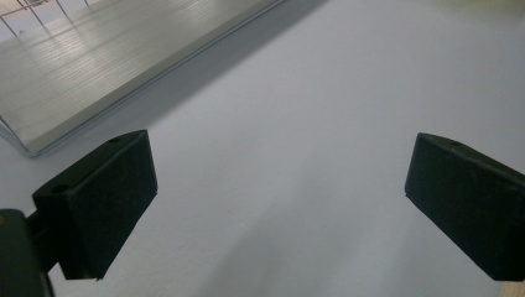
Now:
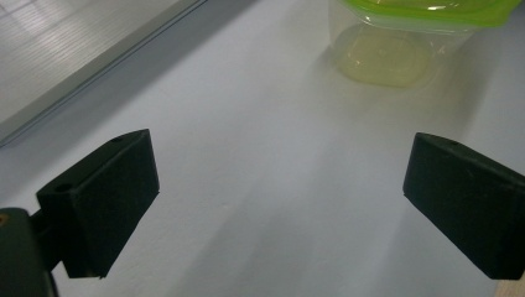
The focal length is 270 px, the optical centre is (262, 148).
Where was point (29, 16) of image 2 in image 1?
[70, 40]
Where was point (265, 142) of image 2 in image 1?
[279, 167]
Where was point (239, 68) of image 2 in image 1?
[257, 98]
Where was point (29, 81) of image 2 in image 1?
[68, 98]
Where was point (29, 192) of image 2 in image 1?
hidden
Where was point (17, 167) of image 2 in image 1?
[52, 175]
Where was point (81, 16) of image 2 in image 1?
[117, 43]
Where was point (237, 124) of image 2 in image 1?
[254, 149]
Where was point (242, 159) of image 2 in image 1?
[257, 181]
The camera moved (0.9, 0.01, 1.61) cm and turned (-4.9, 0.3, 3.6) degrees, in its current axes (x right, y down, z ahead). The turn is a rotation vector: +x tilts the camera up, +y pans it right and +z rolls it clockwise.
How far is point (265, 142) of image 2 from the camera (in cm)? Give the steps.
Match in image 1: (279, 167)
Lens distortion: small
Corrected for the turn = (279, 167) rotated by (4.9, -0.3, -3.6) degrees = (278, 143)
Shift in x = 278 - 265 = 13 px
Pixels from centre = 278 - 262 = 16 px
Depth = (focal length * move right - pixels from centre * move ahead) / shift = (270 * 0.9 - 16 * 1.61) / 13 = (243 - 25.76) / 13 = 217.24 / 13 = 16.7 cm
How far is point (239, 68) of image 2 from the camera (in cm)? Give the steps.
Match in image 1: (257, 98)
Lens distortion: small
Corrected for the turn = (257, 98) rotated by (4.9, -0.3, -3.6) degrees = (252, 74)
Shift in x = 252 - 239 = 13 px
Pixels from centre = 252 - 262 = -10 px
Depth = (focal length * move right - pixels from centre * move ahead) / shift = (270 * 0.9 - (-10) * 1.61) / 13 = (243 - (-16.1)) / 13 = 259.1 / 13 = 19.9 cm
